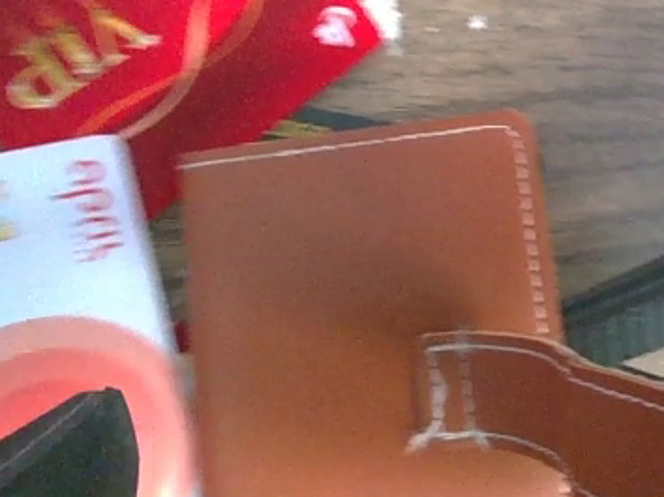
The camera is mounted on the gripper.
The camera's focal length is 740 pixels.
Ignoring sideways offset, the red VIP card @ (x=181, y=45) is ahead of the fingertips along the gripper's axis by 8.4 cm.
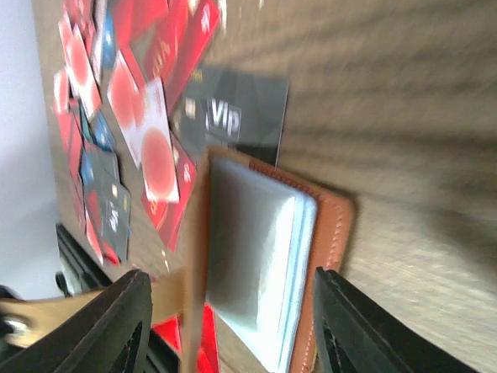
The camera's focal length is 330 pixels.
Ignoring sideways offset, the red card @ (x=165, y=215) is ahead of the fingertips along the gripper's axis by 14.1 cm.
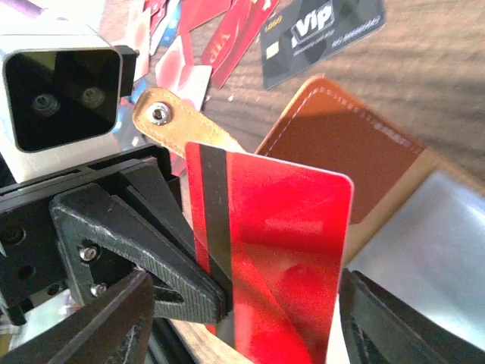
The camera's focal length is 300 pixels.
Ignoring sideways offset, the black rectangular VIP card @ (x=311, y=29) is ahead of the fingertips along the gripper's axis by 13.9 cm.
